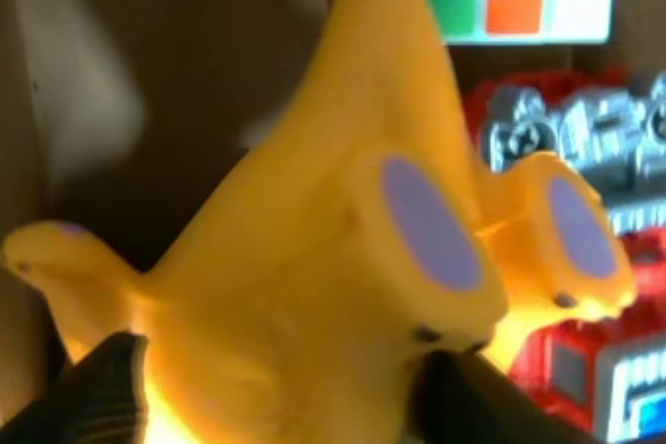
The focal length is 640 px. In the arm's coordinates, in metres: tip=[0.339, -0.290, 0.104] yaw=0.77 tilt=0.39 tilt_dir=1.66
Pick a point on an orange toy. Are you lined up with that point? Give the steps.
Orange toy: pixel (349, 255)
Going straight down, the gripper lands at: (266, 368)
Error right in the image ~ 0.010 m
Error up in the image ~ 0.020 m
Image right, in the arm's axes = (cos(yaw), sin(yaw)) = (cos(0.77), sin(0.77)) = (0.718, 0.696)
Image up, in the arm's axes = (-sin(yaw), cos(yaw)) = (-0.696, 0.718)
Move = error right * image right + error up * image up = 0.010 * (0.718, 0.696) + 0.020 * (-0.696, 0.718) = (-0.007, 0.021) m
Target = tip + move = (0.339, -0.290) + (-0.007, 0.021) = (0.332, -0.269) m
Length of the move = sqrt((-0.007)**2 + 0.021**2) = 0.022 m
Lined up (within 0.02 m)? 0.022 >= 0.02, so no
